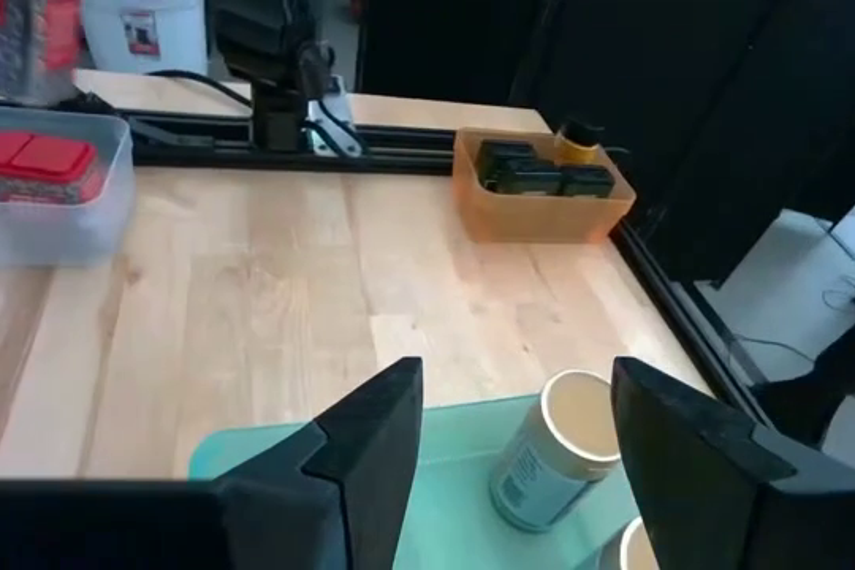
In 3D, how far are the fingertips from the teal tray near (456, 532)?
0.266 m in a straight line.
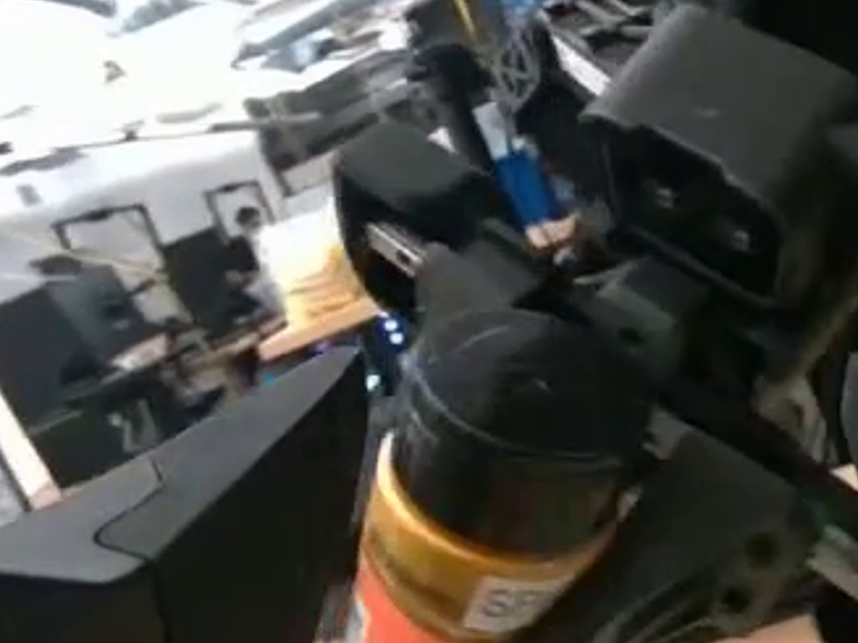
In 3D, how far are the fingertips from the black lid?
0.031 m in a straight line.
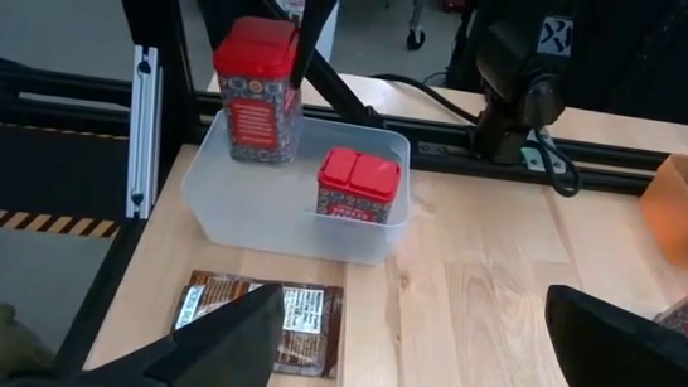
In 3D, how far are the fingertips from the brown packet?
0.247 m in a straight line.
